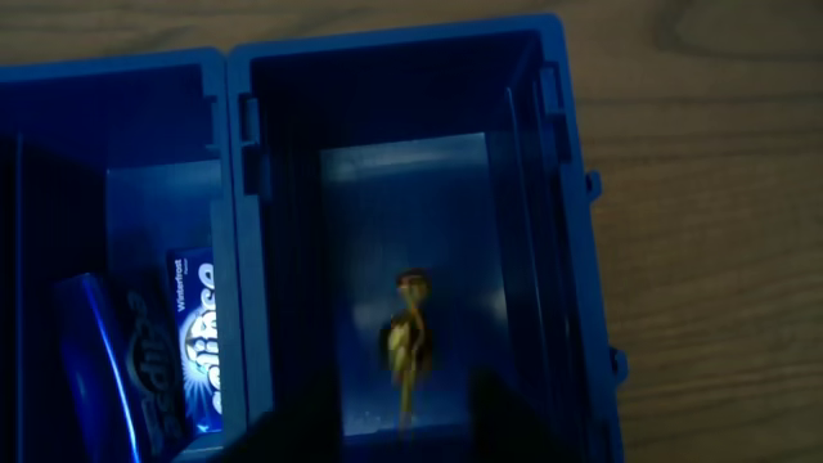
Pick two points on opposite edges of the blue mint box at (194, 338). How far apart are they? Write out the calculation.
Real size ≈ 7.7 cm
Endpoints: (189, 250), (201, 432)
Size in pixels = √((201 - 189)² + (432 - 250)²) = 182 px
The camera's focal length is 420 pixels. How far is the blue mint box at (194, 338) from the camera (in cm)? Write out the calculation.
Distance = focal length · real size / size in pixels = 420 · 7.7 / 182 = 17.8 cm
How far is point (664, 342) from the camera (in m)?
0.200
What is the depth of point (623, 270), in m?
0.202
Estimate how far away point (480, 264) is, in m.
0.195
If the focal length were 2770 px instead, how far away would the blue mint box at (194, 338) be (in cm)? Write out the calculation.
Distance = focal length · real size / size in pixels = 2770 · 7.7 / 182 = 117.2 cm
